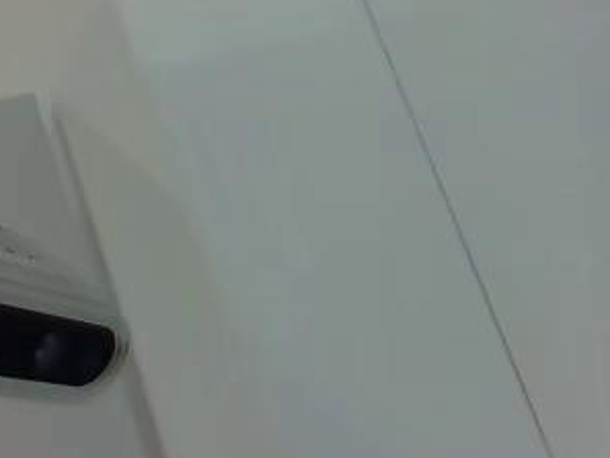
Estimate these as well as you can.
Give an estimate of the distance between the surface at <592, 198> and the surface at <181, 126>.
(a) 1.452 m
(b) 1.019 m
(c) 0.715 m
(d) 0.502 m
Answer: d
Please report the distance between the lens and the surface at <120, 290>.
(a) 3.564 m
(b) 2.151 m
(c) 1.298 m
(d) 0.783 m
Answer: c
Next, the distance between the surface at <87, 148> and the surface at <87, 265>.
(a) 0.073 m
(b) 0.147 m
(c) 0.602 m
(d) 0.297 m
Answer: b
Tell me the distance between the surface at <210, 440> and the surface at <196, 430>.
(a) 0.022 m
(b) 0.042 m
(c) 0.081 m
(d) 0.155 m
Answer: b
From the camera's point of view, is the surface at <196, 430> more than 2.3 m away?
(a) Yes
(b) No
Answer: b
